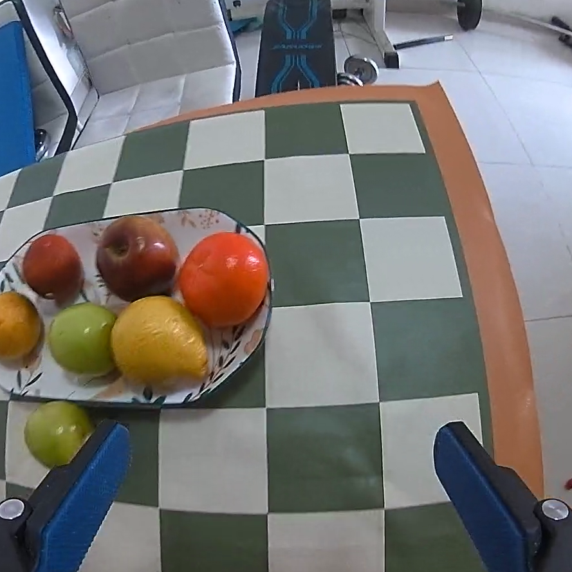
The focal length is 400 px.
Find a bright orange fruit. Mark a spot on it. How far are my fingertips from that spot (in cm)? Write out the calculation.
Where the fingertips would meet: at (284, 424), depth: about 12.9 cm
Bright orange fruit: at (224, 276), depth: about 24.4 cm
Forward = object depth - fingertip depth = 24.4 - 12.9 = 11.5 cm
Right of the fingertips: about -3.6 cm
Down from the fingertips: about -6.0 cm
Total distance = sqrt(forward^2 + right^2 + down^2) = sqrt(11.5^2 + (-3.6)^2 + (-6.0)^2) = 13.5 cm
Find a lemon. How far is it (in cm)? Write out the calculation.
Position in the image: (156, 338)
Edge pixels: (153, 296), (163, 384)
Apparent span = sqrt((163 - 153)^2 + (384 - 296)^2) = 89 px
Real span: about 5.6 cm
Depth = focal length * real span / apparent span = 400 * 5.6 / 89 = 25.2 cm
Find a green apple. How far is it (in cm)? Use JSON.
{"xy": [56, 428], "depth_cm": 23.8}
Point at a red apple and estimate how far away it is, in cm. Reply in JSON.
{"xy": [139, 257], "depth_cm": 25.8}
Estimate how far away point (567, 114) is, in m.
1.266
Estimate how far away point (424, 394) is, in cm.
26.2
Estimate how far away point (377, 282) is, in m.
0.296
